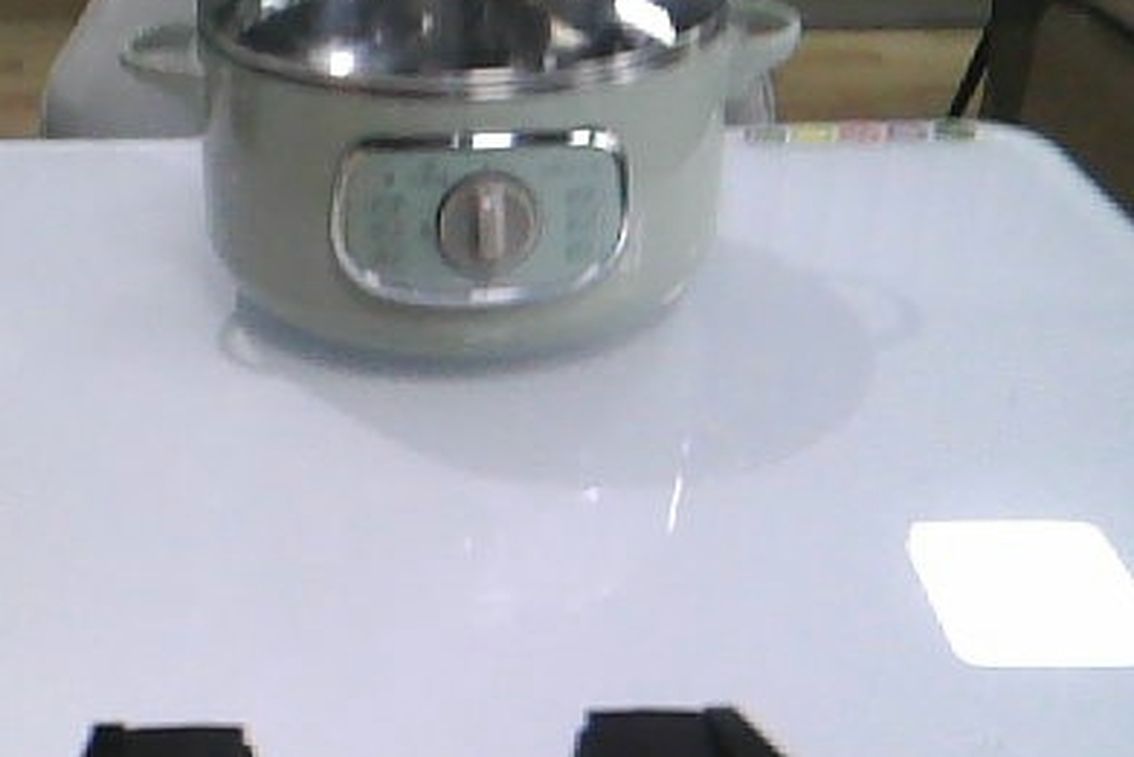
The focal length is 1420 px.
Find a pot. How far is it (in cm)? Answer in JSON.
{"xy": [462, 149], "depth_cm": 54.9}
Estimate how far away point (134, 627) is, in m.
0.491
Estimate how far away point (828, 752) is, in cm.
43.4
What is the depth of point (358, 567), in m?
0.513
